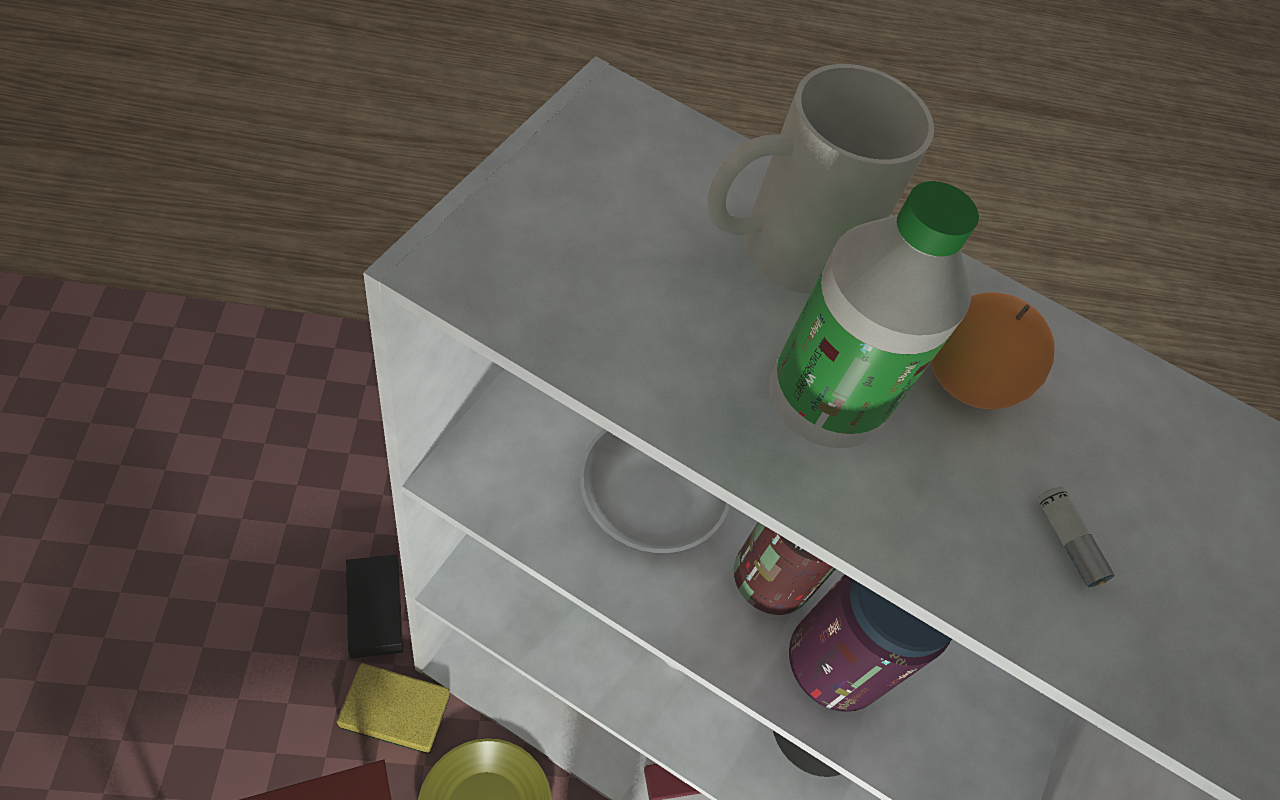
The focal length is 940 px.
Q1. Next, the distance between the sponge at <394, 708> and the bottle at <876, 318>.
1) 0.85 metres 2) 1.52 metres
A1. 1

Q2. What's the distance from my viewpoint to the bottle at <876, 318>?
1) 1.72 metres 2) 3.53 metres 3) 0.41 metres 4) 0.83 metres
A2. 3

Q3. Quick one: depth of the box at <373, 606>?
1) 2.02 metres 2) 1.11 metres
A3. 2

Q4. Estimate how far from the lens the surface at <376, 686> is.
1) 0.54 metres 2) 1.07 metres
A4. 2

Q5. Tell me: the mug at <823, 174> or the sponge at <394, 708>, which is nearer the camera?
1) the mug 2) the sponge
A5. 1

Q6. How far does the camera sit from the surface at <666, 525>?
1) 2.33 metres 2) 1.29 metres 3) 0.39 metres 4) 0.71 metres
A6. 4

